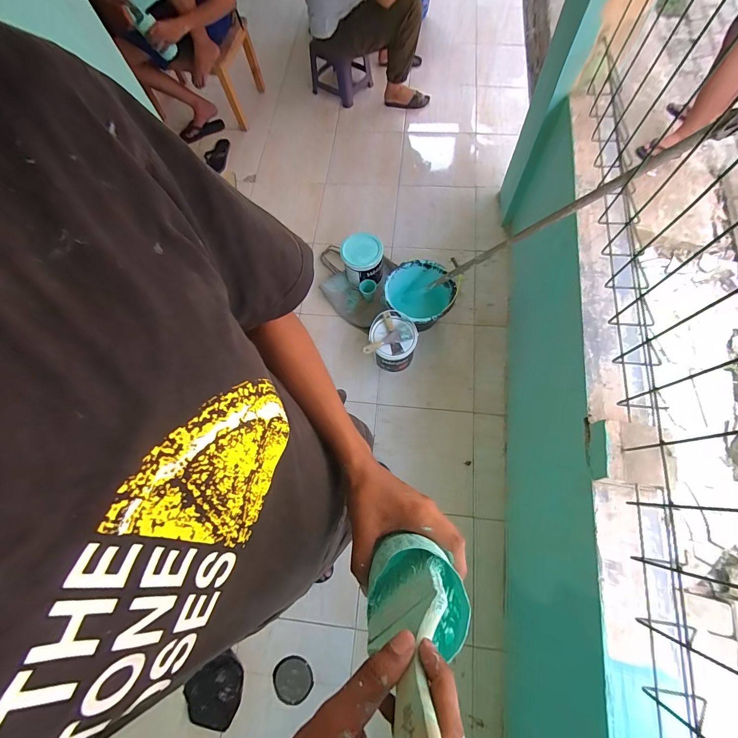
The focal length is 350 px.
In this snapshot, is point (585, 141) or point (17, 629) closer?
point (17, 629)

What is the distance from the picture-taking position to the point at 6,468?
0.142m

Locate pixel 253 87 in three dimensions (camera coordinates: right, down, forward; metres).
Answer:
(-0.731, -1.781, 2.213)

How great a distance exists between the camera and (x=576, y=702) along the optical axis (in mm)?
1031

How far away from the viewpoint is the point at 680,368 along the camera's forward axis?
168.7 centimetres

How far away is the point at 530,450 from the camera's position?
1.363 metres

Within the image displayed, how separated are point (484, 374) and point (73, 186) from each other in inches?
56.91

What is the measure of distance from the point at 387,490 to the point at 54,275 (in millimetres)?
317

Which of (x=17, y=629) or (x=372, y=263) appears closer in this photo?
(x=17, y=629)

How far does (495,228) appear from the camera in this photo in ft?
5.576

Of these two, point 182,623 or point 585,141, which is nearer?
point 182,623

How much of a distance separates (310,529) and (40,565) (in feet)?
0.667

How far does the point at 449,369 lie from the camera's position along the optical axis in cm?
148.3

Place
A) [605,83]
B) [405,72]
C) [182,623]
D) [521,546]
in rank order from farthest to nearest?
1. [405,72]
2. [521,546]
3. [605,83]
4. [182,623]

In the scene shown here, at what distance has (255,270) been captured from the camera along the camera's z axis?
0.320 metres

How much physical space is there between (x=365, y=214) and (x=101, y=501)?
1.925m

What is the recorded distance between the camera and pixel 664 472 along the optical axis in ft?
2.274

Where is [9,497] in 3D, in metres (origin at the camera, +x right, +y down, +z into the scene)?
(-0.148, 0.053, 0.144)

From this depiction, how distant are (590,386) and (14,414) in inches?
37.04

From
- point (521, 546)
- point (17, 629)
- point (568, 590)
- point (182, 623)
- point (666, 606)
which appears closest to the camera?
point (17, 629)

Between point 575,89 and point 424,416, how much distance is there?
1250 mm

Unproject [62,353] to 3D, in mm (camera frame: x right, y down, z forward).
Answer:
(-139, -7, 158)

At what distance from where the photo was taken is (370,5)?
1.791m
